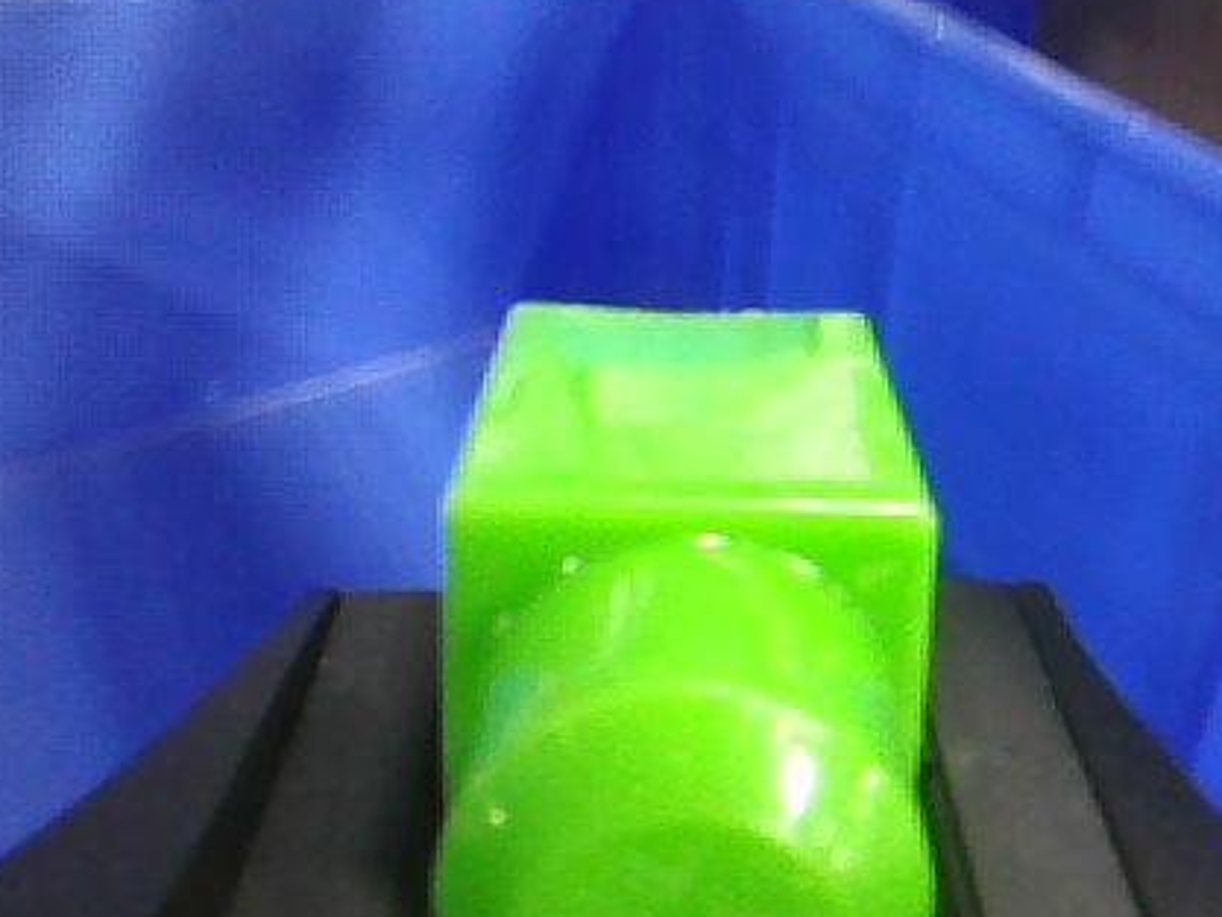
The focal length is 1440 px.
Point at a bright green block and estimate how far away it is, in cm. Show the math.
Location: (693, 522)
Opposite edges: (445, 670), (923, 674)
Span in pixels = √((923 − 445)² + (674 − 670)²) = 478 px
Physical span ≈ 3.0 cm
Depth = focal length × physical span / span in pixels = 1440 × 3.0 / 478 = 9.0 cm
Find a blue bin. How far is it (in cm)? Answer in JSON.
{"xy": [133, 282], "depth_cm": 43.8}
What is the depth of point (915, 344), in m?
0.42
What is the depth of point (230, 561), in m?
0.44
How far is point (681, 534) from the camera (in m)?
0.09
